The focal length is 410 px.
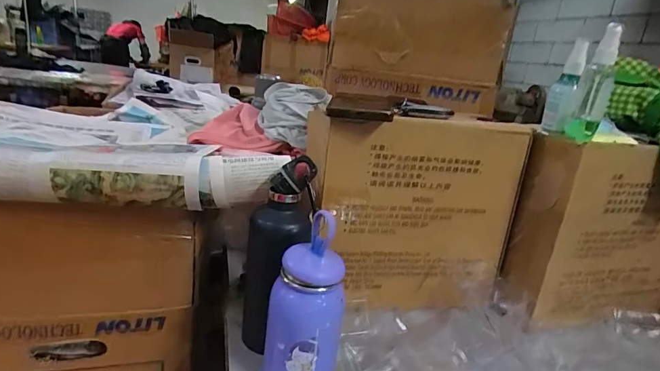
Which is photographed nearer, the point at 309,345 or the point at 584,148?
the point at 309,345

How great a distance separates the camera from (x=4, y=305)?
19.15 inches

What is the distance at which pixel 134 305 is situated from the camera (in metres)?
0.54

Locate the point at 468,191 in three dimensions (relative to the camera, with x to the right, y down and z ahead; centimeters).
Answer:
(19.0, 0.8, 56.2)

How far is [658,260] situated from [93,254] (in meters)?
0.80

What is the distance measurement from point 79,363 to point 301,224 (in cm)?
38.1

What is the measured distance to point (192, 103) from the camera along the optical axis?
1213mm

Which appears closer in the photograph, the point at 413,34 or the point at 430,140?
the point at 430,140

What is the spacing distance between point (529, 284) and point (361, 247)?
241 mm

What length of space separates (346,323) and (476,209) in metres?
0.24

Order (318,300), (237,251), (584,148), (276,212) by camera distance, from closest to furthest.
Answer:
(318,300), (276,212), (584,148), (237,251)

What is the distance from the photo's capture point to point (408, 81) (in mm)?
765

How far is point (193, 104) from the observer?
1205 mm

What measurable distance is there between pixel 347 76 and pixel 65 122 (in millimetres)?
586

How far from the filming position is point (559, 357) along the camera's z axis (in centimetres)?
51.7

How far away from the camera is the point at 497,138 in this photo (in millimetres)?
534

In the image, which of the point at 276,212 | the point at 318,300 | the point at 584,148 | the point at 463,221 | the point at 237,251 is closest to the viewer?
the point at 318,300

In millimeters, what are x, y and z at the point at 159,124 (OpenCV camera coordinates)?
(-378, -135, 898)

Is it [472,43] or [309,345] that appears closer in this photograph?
[309,345]

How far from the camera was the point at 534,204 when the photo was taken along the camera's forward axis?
561 millimetres

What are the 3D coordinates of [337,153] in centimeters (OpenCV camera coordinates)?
(0.9, -3.9, 50.3)

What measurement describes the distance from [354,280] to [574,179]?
12.16 inches

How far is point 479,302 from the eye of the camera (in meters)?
0.60
